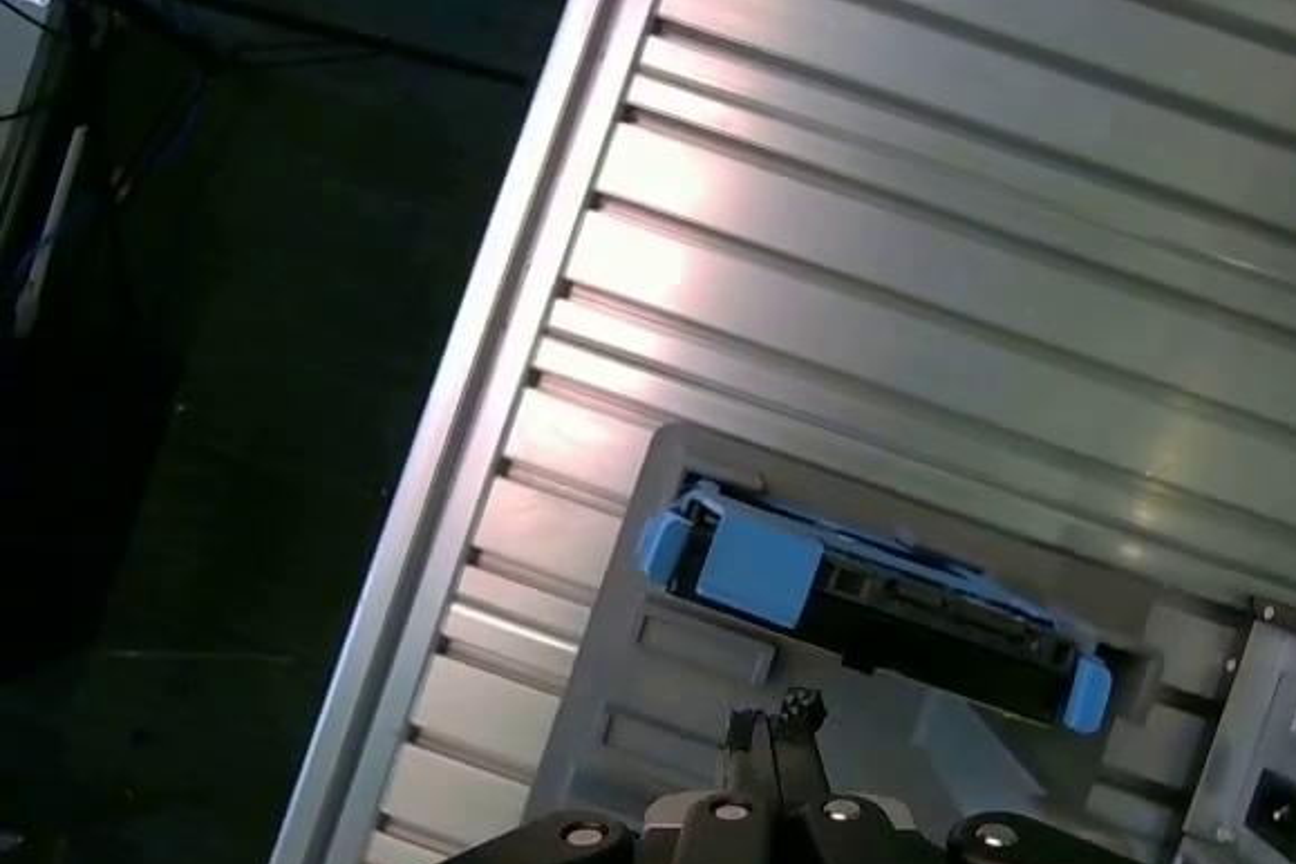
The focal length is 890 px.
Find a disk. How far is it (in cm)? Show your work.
Position in the image: (896, 609)
Edges: (643, 531), (1110, 672)
Size in pixels = √((1110 − 643)² + (672 − 531)²) = 488 px
Actual size ≈ 11.4 cm
Distance from the camera = focal length × actual size ÷ size in pixels = 890 × 11.4 ÷ 488 = 20.8 cm
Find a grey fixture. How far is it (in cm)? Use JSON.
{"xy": [616, 627], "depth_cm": 36.2}
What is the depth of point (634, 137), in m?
0.38
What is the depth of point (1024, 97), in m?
0.37
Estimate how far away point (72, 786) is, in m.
1.17
